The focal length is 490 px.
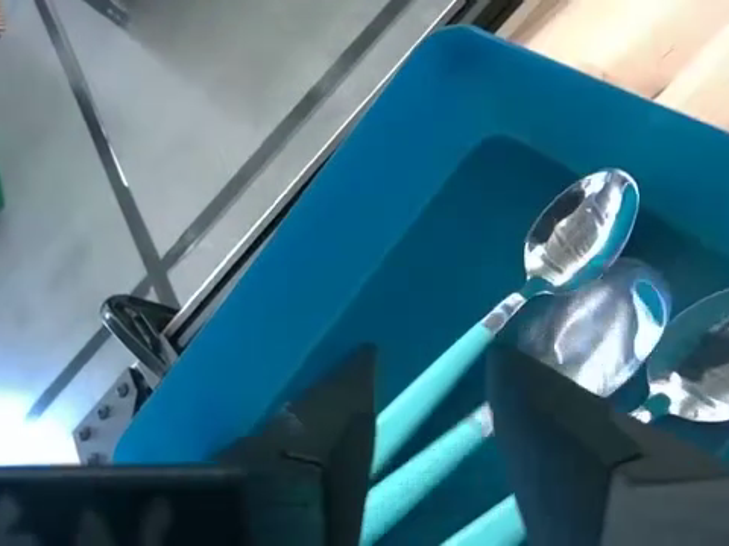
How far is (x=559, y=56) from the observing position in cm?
24.7

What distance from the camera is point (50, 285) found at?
210.1 cm

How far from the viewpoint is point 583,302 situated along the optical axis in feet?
0.64

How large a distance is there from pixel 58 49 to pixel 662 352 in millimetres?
3339

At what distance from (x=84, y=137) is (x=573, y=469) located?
105.67 inches

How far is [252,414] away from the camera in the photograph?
10.63 inches

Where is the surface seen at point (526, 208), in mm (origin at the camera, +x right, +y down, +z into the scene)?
(78, -31, 234)

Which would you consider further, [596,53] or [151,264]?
[151,264]

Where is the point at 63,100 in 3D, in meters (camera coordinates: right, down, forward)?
(-1.510, -0.866, 2.535)

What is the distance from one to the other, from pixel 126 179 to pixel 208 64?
1.873 feet

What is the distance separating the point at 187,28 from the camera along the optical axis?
213.3 cm

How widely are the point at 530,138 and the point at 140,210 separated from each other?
1.95 metres

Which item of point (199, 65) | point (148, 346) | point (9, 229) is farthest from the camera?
point (9, 229)

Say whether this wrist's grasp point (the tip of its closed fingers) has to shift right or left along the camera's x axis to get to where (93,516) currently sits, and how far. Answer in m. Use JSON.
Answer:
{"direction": "left", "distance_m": 0.036}

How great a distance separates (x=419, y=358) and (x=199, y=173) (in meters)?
1.74

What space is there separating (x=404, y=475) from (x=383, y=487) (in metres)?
0.01

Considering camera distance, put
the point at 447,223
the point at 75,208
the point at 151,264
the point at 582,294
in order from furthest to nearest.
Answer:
the point at 75,208
the point at 151,264
the point at 447,223
the point at 582,294

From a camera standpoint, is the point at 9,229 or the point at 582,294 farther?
the point at 9,229

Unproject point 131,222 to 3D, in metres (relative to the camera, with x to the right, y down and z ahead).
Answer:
(-0.895, -0.196, 1.936)

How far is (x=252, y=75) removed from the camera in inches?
71.45

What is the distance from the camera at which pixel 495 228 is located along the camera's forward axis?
9.42 inches

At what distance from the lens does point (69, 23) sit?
275.9 cm

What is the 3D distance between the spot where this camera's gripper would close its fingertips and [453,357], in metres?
0.11

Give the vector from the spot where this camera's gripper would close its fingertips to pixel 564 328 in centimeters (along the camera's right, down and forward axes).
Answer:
(6.5, 0.2, 8.5)

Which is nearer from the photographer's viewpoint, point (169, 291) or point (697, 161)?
point (697, 161)

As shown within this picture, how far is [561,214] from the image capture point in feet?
0.68

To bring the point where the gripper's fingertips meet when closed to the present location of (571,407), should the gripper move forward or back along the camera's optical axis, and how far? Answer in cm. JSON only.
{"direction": "back", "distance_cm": 3.6}
